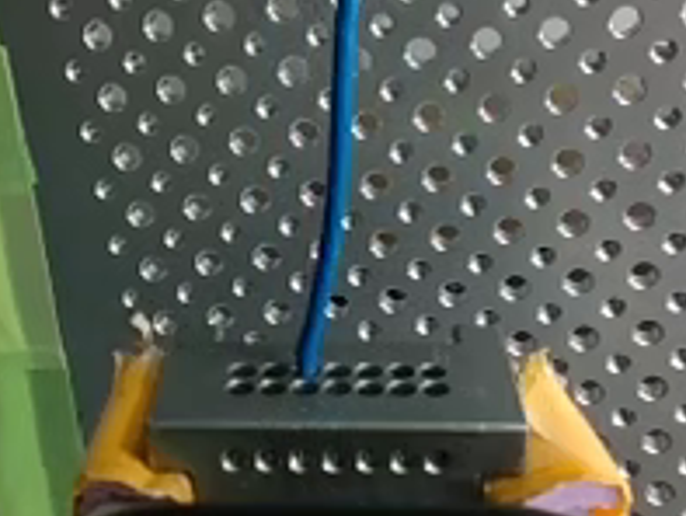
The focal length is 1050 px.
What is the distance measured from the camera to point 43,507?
1.303 ft

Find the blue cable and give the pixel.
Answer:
(339, 148)

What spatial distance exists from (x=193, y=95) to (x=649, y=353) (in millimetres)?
169

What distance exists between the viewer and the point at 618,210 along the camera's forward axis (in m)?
0.328

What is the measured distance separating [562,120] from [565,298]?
59 mm

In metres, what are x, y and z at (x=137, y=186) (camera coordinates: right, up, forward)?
(-0.068, 0.024, 0.346)

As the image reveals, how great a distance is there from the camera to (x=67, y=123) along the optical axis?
34.1 centimetres

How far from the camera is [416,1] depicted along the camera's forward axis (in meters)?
0.313

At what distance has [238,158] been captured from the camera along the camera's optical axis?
338mm

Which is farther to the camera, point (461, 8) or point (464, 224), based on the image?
point (464, 224)

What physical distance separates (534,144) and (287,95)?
79mm

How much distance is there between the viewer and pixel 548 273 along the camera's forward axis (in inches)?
13.32

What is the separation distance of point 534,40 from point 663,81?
0.040 metres

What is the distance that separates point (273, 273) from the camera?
13.82 inches

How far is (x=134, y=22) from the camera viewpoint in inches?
12.85

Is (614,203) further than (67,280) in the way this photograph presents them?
No

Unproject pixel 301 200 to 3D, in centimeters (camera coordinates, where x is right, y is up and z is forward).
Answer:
(-1.4, 1.9, 34.1)

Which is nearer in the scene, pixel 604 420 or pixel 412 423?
pixel 412 423

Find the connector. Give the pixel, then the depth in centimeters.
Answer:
(336, 402), 11.7 centimeters
